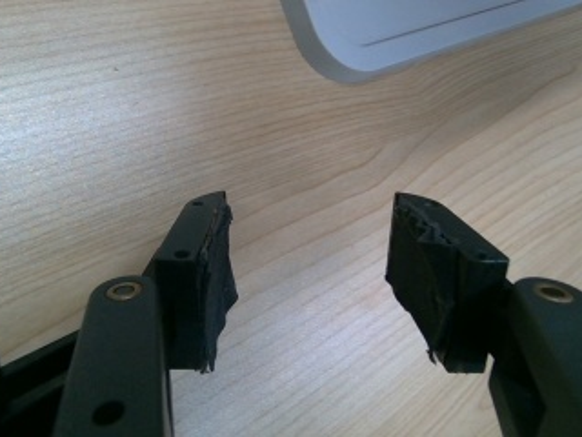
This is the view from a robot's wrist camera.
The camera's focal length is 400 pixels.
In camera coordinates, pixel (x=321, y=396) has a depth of 0.15 m.
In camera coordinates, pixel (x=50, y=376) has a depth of 0.06 m.
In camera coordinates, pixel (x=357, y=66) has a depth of 0.14 m.
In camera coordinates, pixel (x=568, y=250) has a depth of 0.23 m.
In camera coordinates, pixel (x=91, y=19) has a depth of 0.11 m.
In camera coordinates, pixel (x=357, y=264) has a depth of 0.15 m.
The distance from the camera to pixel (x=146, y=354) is 0.06 m.
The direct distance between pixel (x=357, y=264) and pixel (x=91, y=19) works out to 0.12 m.
